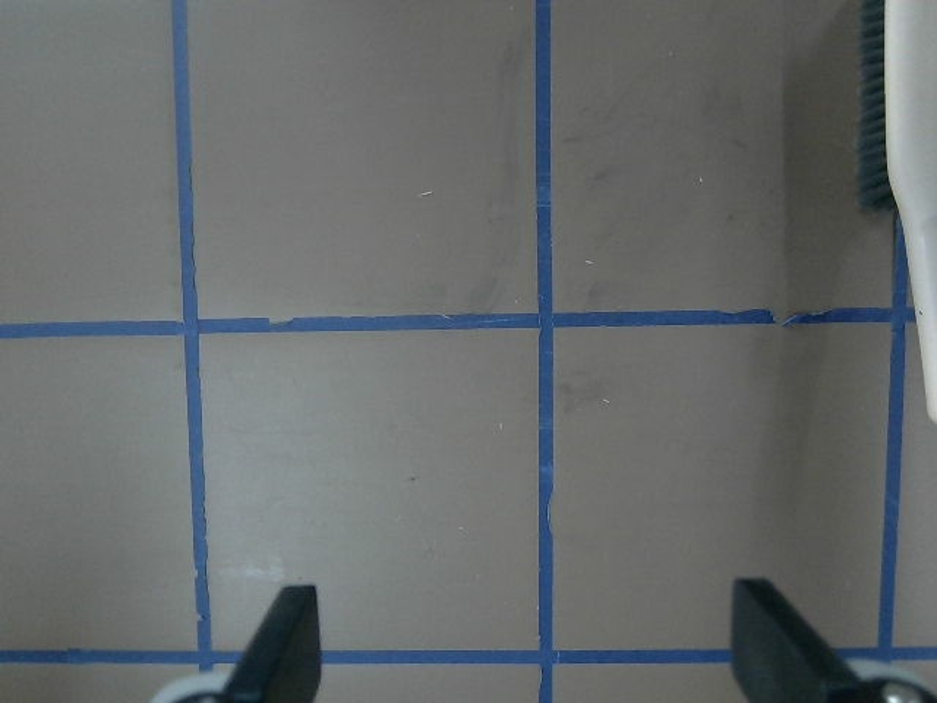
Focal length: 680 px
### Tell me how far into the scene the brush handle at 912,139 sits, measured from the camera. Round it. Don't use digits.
thirty-nine centimetres

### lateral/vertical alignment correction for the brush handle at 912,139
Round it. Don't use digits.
right twenty-four centimetres, up sixteen centimetres

